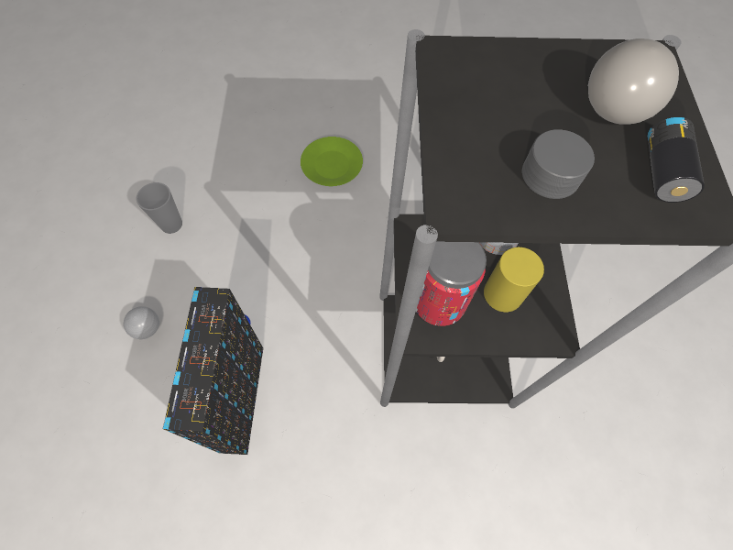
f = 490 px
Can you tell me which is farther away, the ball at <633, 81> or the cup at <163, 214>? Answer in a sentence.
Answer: The cup is deeper.
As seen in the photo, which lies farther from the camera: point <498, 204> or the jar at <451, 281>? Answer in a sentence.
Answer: The jar at <451, 281> is farther.
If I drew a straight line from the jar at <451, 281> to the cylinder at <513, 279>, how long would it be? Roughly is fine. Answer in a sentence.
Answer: The distance is about 11cm.
